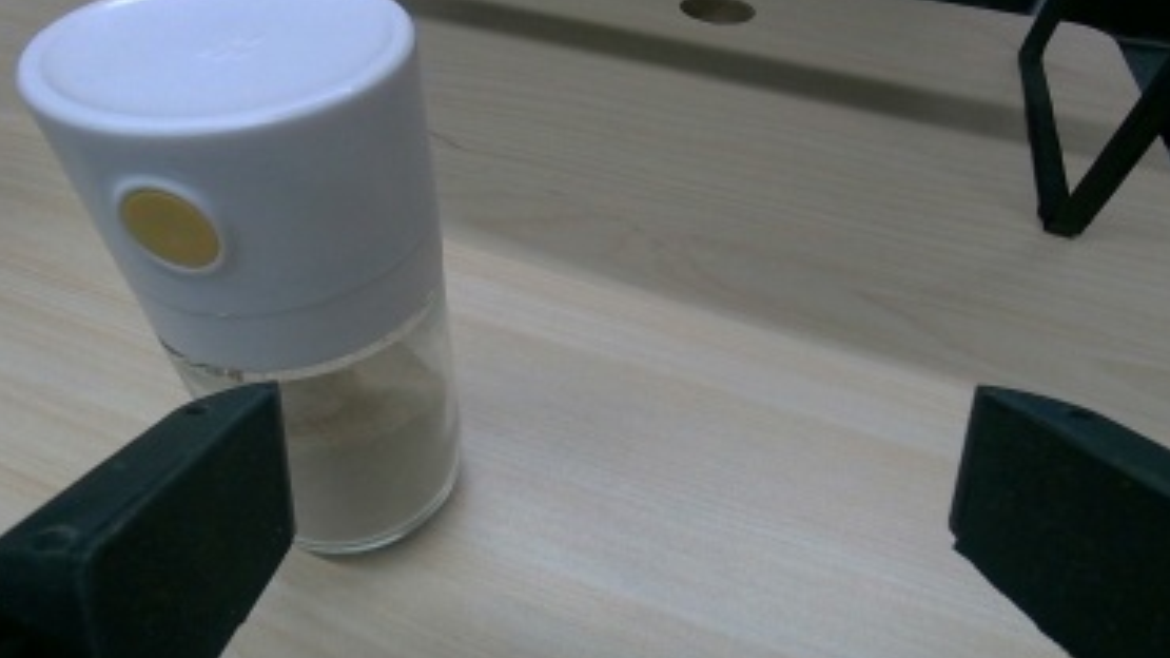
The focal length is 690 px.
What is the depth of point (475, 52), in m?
0.49
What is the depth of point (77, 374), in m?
0.27
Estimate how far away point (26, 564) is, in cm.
5.4
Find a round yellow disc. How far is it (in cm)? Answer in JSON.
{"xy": [169, 223], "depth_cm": 11.8}
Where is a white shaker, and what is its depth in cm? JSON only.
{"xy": [222, 90], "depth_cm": 11.6}
